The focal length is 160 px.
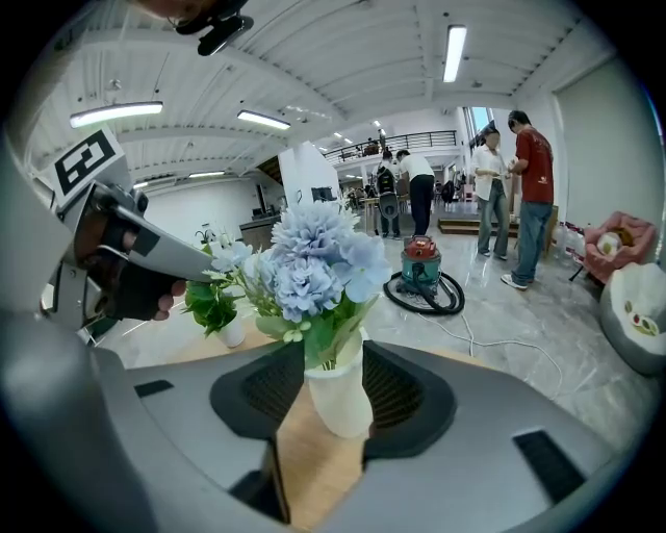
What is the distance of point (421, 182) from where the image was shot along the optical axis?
204.5 centimetres

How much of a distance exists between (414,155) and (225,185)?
627.8cm

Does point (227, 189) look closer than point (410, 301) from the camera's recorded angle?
No

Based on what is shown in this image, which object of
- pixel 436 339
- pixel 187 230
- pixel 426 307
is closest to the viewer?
pixel 436 339

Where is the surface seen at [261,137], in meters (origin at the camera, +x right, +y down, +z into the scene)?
(-1.708, -3.121, 3.083)

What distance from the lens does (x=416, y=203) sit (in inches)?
87.33

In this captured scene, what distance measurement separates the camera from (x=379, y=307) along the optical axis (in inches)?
46.18

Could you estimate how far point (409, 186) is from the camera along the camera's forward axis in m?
2.21

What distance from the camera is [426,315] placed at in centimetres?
97.7

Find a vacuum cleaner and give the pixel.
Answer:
[420,276]

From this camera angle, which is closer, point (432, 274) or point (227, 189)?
point (432, 274)

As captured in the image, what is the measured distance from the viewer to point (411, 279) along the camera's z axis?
117.1 centimetres

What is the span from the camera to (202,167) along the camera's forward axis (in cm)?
341.8

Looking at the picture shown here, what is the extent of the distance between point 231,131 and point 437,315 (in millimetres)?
4548

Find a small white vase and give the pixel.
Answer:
(339, 395)

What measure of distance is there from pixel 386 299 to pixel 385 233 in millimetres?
1975

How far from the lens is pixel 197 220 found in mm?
4322

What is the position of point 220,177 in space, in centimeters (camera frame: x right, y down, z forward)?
(-395.1, -309.1, 450.6)

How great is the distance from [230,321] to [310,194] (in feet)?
14.94
